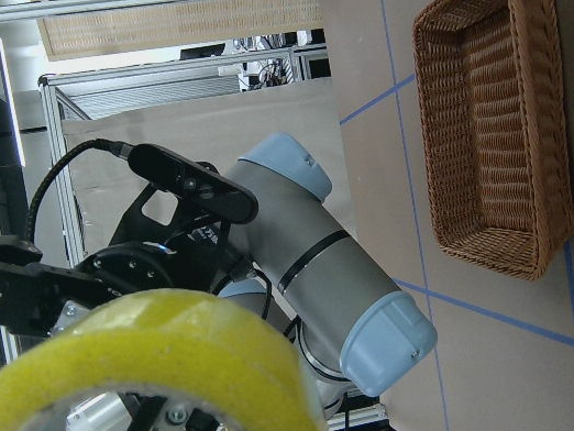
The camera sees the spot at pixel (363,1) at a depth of 1083 millimetres.
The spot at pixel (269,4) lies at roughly 1867 millimetres from the camera.
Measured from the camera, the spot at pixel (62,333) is 128 millimetres away.
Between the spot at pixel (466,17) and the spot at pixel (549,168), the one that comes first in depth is the spot at pixel (549,168).
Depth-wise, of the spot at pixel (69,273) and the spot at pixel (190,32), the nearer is the spot at pixel (69,273).
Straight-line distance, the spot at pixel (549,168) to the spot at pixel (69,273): 500 millimetres.
